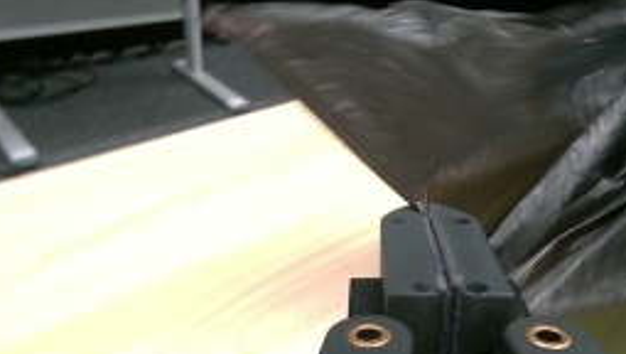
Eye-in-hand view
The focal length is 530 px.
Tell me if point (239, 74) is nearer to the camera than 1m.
no
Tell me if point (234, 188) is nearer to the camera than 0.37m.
no
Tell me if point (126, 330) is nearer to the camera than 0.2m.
no
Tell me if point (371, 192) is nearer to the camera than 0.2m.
no
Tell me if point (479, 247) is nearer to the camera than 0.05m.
no
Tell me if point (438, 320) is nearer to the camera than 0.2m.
yes
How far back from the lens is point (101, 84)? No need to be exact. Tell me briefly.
2.21m, roughly.
